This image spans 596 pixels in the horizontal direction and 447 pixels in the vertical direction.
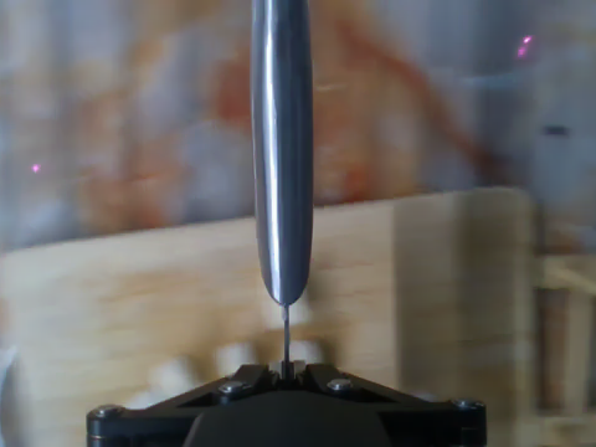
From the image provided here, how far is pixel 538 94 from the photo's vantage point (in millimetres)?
370

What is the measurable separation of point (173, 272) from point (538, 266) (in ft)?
0.795

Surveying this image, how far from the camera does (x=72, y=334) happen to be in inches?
14.21

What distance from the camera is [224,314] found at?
36.3 cm

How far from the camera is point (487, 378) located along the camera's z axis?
0.375 metres

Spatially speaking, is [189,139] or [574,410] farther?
[574,410]

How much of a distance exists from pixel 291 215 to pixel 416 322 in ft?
0.780

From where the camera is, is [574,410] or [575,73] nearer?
[575,73]

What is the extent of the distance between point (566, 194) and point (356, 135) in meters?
0.148

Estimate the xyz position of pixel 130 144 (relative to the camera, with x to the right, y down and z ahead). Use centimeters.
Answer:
(-10.8, -5.1, 36.4)

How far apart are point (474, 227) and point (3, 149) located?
12.11 inches

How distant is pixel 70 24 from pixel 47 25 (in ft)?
0.046

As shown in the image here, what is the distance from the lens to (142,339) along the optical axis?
363 millimetres

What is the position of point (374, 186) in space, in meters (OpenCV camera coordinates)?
(0.051, -0.024, 0.373)

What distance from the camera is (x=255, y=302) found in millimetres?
363

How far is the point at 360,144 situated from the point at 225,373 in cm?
17.3

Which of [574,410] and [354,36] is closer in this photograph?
[354,36]

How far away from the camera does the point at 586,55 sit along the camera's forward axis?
1.205ft

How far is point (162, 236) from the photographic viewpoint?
0.357 m

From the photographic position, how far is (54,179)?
0.365 metres

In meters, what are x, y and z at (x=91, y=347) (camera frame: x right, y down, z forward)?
(-0.133, 0.079, 0.362)
